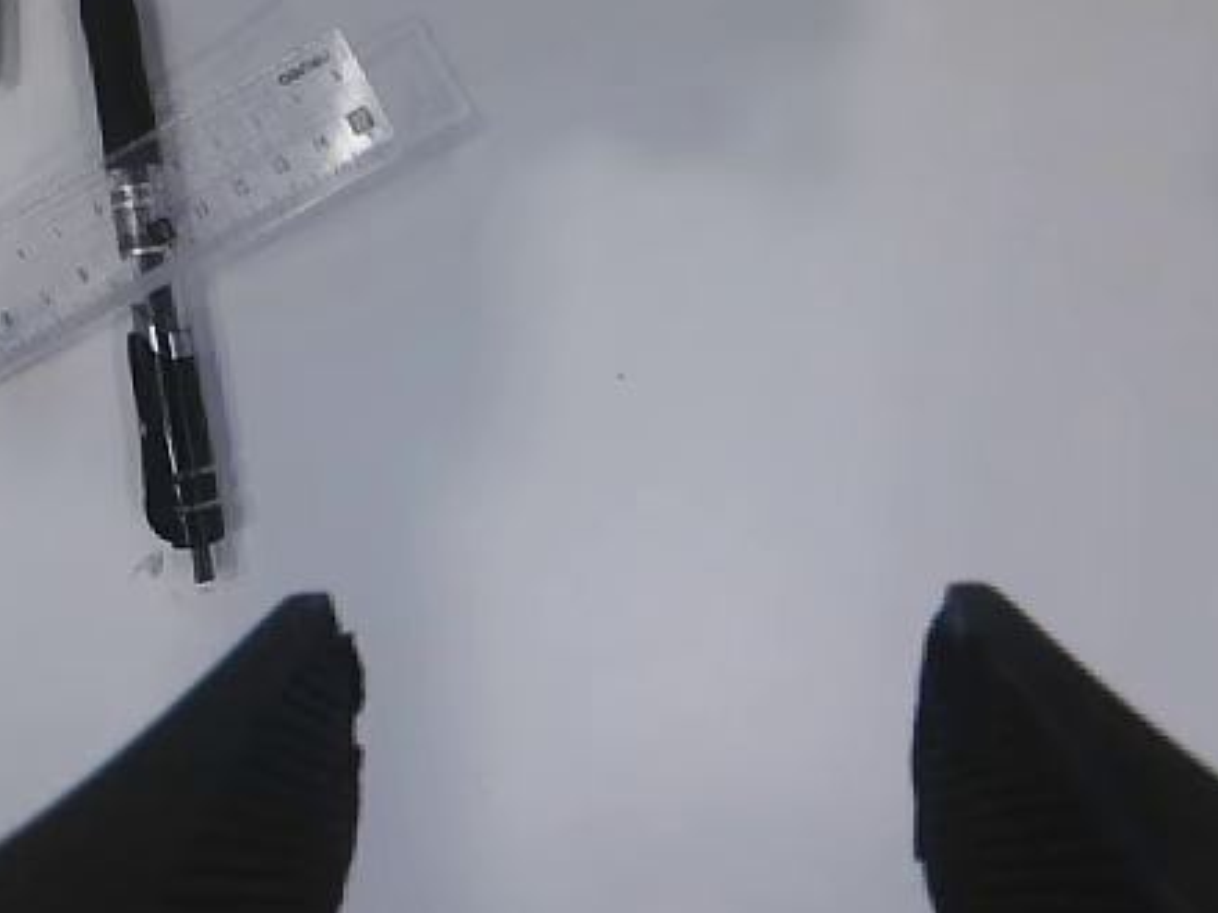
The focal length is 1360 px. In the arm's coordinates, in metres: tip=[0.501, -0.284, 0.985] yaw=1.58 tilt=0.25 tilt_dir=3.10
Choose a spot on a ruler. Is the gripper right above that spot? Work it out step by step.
Ruler: at (333, 117)
Going straight down, the gripper lands at: (601, 306)
Offset right in the picture ≈ -0.057 m
Offset up in the picture ≈ 0.044 m
Picture right, in the arm's axes = (cos(yaw), sin(yaw)) = (cos(1.58), sin(1.58)) = (-0.009, 1.000)
Picture up, in the arm's axes = (-sin(yaw), cos(yaw)) = (-1.000, -0.009)
Move = offset right × picture right + offset up × picture up = -0.057 × (-0.009, 1.000) + 0.044 × (-1.000, -0.009) = (-0.043, -0.057) m
New position = tip + move = (0.501, -0.284) + (-0.043, -0.057) = (0.458, -0.341) m
Length of the move = √((-0.043)² + (-0.057)²) = 0.071 m
Lined up (within 0.02 m)? 0.071 ≥ 0.02, so no
